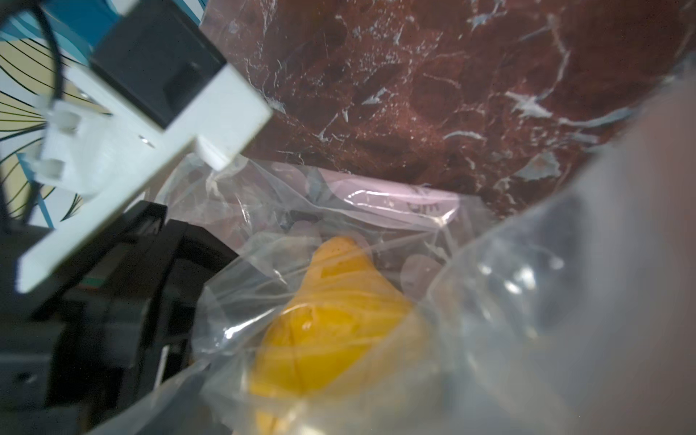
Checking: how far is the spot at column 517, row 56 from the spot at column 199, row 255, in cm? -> 17 centimetres
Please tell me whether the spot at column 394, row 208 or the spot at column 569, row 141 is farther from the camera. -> the spot at column 394, row 208
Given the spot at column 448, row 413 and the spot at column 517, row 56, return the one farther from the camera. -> the spot at column 517, row 56
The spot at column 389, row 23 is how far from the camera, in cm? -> 15 centimetres
